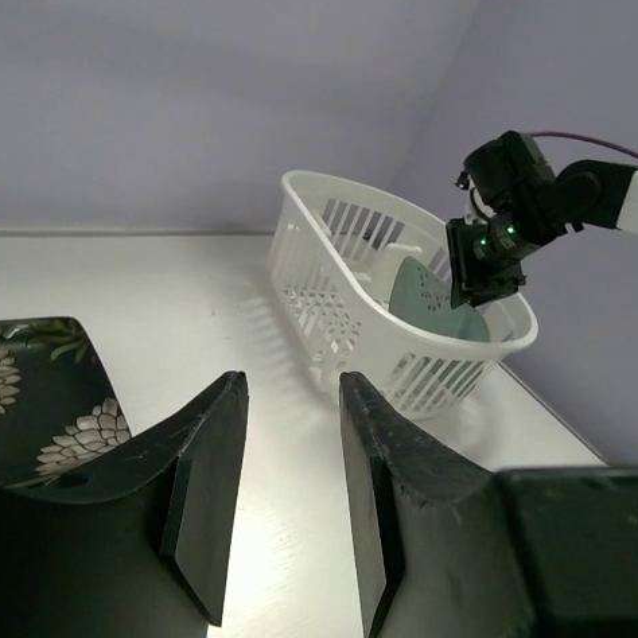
[request] Robot, how far forward along the gripper's axis is the black flowered plate at pixel x=7, y=401 from your fingertips?
[reply] 158 mm
[request] I'm aiming for the black flowered plate at pixel x=7, y=401: left or right from here?
[reply] left
